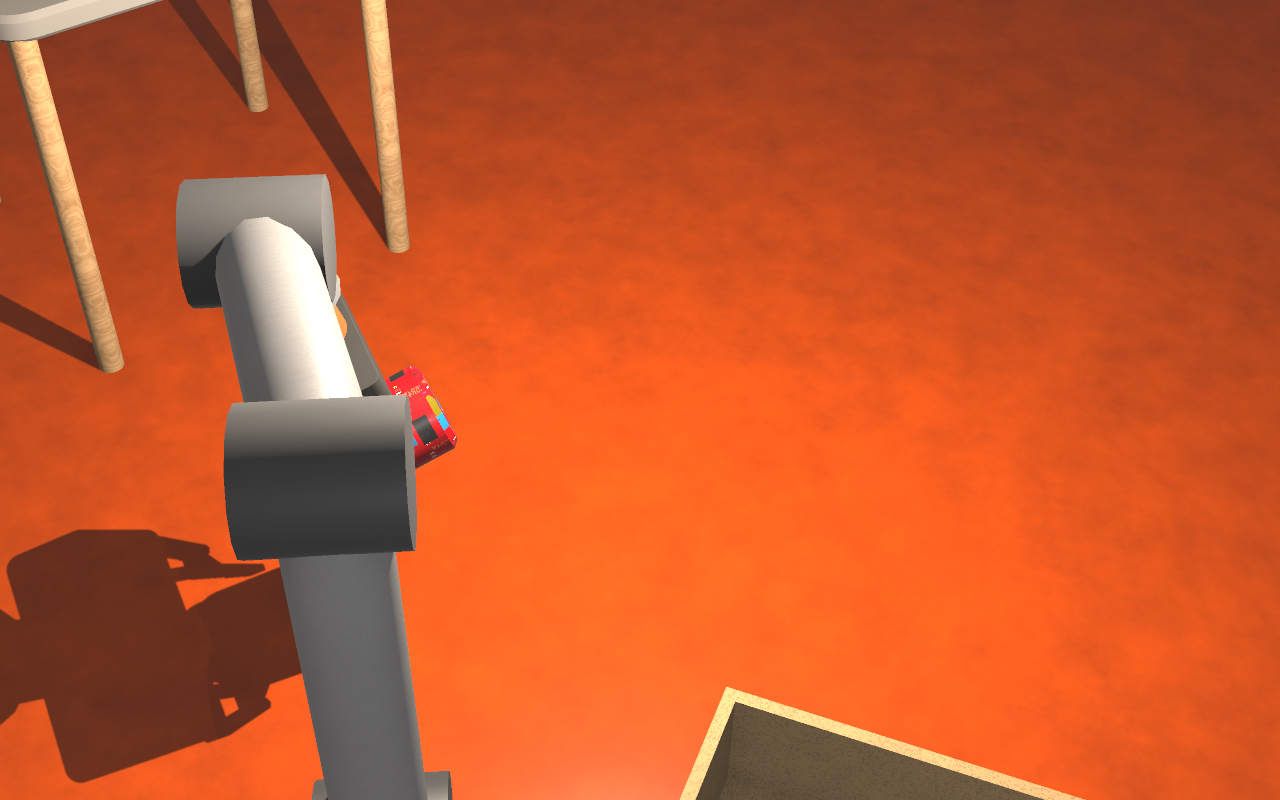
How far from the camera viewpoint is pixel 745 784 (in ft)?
4.849

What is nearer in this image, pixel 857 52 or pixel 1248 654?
pixel 1248 654

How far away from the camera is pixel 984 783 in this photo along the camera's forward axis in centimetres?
135.2

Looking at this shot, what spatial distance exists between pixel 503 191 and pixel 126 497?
26.01 inches

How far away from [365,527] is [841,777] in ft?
2.066

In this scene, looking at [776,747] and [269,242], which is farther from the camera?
[776,747]

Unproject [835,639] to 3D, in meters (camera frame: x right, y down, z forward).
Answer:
(0.193, 0.236, 1.603)

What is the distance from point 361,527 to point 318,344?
0.502 feet

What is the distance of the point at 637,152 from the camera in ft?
7.196

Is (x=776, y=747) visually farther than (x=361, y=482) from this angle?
Yes

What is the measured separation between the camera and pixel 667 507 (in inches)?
67.96

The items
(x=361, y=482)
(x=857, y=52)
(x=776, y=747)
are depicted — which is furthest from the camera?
(x=857, y=52)

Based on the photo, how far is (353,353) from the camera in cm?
129.8

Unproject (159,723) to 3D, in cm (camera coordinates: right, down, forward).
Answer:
(-44.8, 30.2, 151.7)

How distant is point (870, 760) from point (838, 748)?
0.094 ft

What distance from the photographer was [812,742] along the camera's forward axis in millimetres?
1401

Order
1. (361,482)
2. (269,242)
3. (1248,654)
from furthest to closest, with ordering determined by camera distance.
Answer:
(1248,654), (269,242), (361,482)

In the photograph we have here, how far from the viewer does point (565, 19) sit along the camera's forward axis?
2.437 metres

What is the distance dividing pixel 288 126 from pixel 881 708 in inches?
46.67

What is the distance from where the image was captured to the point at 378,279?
1990 mm

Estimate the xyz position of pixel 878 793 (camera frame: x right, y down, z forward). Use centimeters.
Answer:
(20.8, 34.2, 141.5)

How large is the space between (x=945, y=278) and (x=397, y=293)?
26.52 inches

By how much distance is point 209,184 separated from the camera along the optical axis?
3.924 ft
